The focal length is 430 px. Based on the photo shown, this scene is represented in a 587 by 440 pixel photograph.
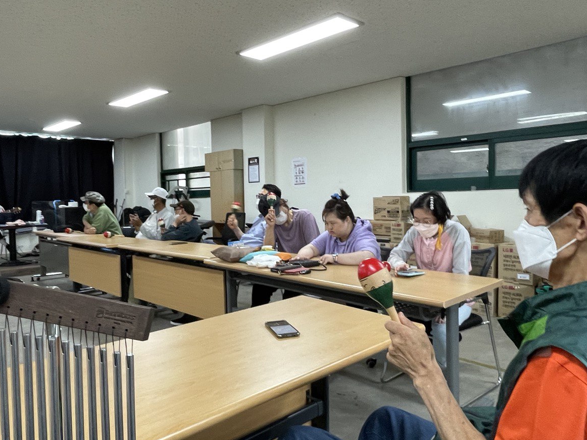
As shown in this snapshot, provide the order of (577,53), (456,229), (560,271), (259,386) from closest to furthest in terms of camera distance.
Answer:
(560,271) < (259,386) < (456,229) < (577,53)

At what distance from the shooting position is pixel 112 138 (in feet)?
30.9

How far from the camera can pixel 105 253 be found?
4379 millimetres

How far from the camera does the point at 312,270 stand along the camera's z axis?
2.70m

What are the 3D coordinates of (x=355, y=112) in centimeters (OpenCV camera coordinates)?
(80, -137, 547)

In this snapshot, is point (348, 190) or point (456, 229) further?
point (348, 190)

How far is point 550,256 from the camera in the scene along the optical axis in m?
0.82

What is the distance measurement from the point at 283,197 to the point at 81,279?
9.68 ft

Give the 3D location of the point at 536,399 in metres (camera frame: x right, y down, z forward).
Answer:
(0.37, 0.27, 0.65)

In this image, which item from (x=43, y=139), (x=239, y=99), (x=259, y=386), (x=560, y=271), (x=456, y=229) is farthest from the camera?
(x=43, y=139)

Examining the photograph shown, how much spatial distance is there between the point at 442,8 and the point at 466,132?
69.7 inches

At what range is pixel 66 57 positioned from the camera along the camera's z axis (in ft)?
13.7

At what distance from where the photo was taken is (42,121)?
7.37 m

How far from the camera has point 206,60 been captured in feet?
14.3

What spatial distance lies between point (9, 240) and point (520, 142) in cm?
830

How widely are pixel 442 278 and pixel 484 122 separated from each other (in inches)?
112

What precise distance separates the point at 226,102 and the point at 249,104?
1.29 ft

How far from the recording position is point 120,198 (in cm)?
962

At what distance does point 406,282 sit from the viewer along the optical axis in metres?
2.26

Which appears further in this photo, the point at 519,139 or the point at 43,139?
the point at 43,139

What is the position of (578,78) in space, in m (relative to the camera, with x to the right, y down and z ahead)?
(2.61, -1.29, 3.92)

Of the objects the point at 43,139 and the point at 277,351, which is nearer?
the point at 277,351

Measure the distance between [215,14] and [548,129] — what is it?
3.22 m
